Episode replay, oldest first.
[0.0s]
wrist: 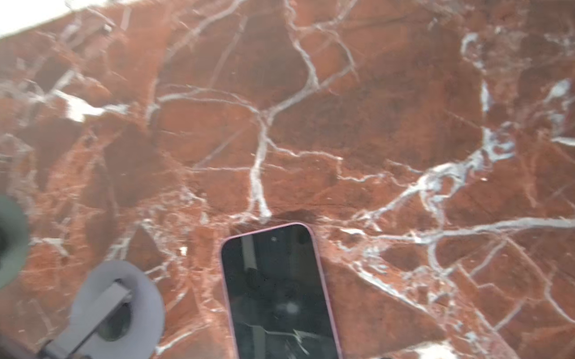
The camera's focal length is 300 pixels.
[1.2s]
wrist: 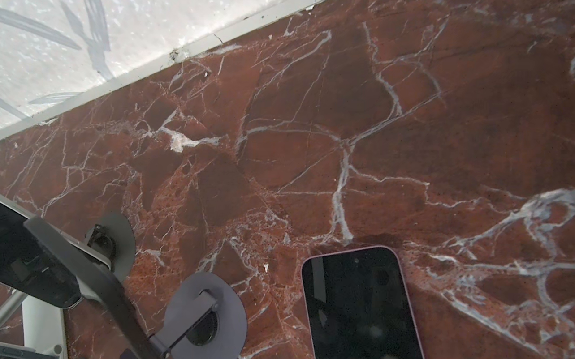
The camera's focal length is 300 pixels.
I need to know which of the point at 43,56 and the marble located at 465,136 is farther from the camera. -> point at 43,56
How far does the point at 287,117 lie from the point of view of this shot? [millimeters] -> 299
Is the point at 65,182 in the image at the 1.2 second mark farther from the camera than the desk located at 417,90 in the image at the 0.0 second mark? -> Yep
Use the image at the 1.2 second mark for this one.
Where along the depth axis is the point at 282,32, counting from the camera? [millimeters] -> 329
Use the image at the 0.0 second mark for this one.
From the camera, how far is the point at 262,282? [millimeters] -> 218
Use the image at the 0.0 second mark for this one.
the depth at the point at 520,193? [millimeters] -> 231
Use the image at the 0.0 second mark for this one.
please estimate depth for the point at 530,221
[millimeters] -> 227
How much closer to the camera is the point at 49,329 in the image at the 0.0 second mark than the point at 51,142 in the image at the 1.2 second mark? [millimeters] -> 172
